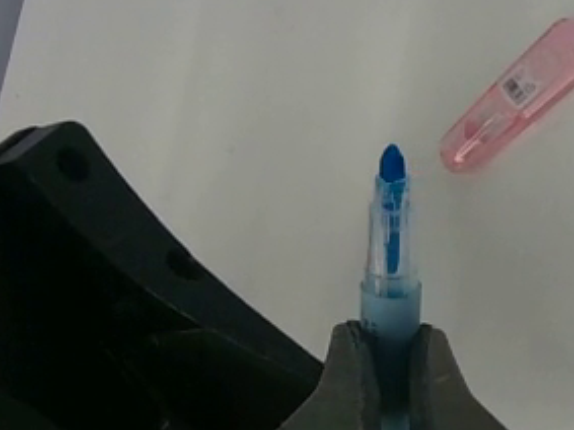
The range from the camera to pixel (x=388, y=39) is 16 inches.
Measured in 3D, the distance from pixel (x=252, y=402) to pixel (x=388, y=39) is 11 inches.
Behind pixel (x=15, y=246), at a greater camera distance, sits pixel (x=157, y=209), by 13 inches.
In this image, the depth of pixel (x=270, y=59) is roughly 18 inches.
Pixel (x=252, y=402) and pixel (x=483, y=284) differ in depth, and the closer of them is pixel (x=252, y=402).
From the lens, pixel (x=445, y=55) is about 15 inches away.
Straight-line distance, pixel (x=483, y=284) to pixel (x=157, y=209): 10 inches.
